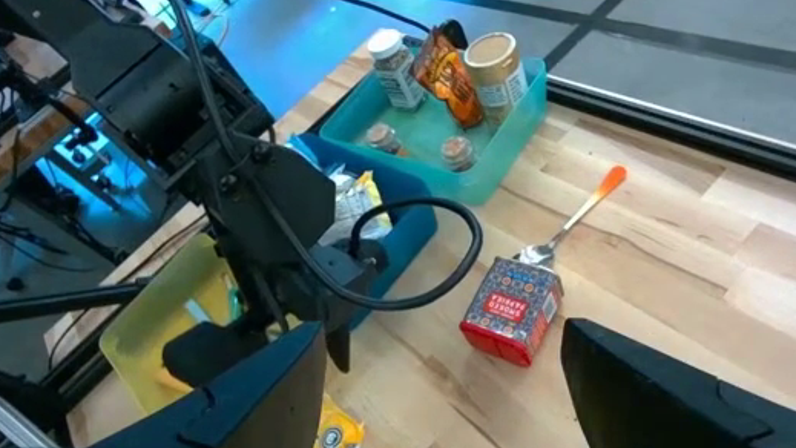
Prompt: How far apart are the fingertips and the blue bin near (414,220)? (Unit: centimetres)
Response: 43.6 centimeters

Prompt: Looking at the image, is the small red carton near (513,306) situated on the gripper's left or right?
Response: right

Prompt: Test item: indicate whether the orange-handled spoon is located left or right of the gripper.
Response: right

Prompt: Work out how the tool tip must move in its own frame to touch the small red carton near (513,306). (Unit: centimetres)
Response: right by 8.3 centimeters, down by 13.8 centimeters, forward by 30.6 centimeters

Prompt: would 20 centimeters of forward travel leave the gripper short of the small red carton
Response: yes

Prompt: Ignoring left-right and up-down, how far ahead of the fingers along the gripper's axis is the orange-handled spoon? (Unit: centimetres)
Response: 37.7 centimeters

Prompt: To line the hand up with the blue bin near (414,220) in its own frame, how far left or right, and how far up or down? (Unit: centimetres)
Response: left by 0.3 centimeters, down by 9.3 centimeters

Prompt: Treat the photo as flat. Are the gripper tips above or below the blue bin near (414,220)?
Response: below

